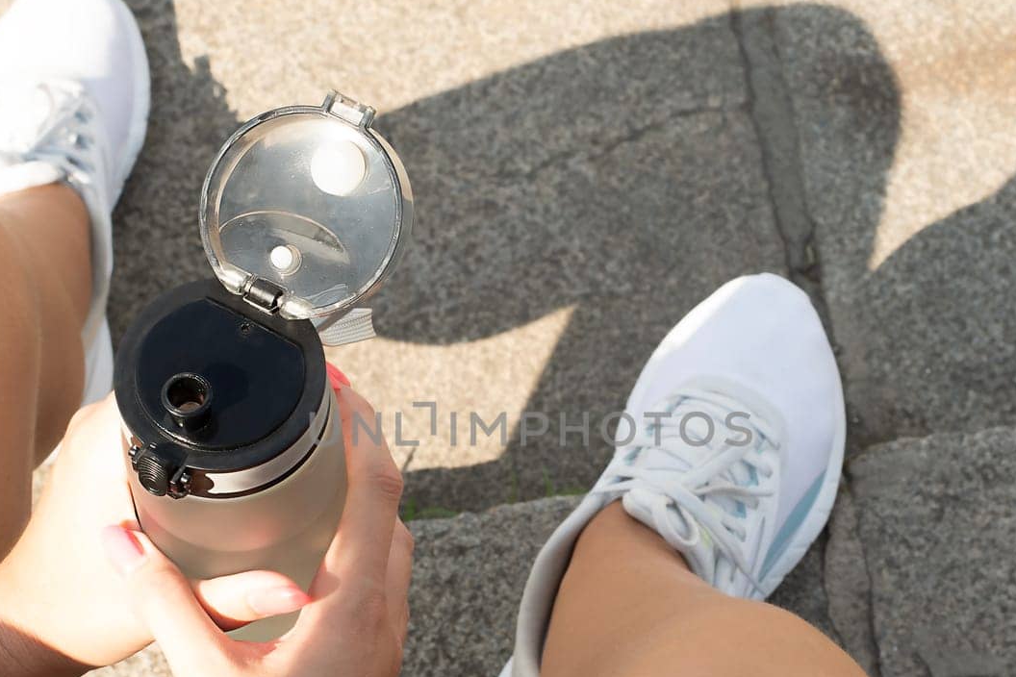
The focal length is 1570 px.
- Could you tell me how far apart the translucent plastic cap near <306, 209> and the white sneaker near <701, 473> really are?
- Around 0.284 m, point to point.
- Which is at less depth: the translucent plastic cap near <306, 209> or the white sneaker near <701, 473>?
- I'd say the translucent plastic cap.
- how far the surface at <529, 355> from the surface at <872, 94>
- Looks like 0.217 m.
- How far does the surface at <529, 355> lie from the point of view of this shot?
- It's roughly 0.748 m from the lens.
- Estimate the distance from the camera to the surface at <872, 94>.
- Around 0.780 m.
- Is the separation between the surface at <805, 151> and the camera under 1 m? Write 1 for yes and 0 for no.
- 1
